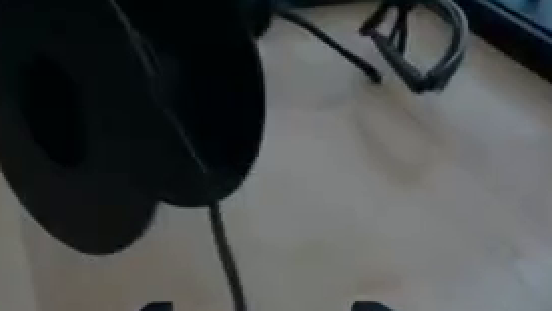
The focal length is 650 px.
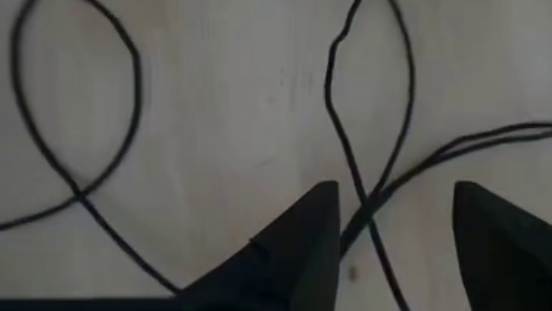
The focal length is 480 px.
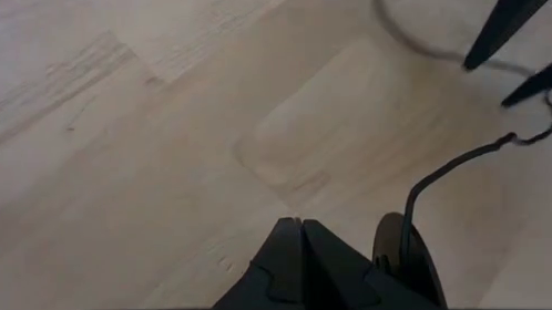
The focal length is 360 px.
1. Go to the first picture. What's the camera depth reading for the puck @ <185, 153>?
approximately 13.9 cm
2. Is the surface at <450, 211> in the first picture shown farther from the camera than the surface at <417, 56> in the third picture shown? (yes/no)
yes
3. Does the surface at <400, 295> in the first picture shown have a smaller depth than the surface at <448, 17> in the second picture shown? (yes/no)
no
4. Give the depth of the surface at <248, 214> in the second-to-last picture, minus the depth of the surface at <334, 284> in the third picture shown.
11.6 cm
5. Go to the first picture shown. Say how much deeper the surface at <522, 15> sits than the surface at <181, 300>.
approximately 20.2 cm
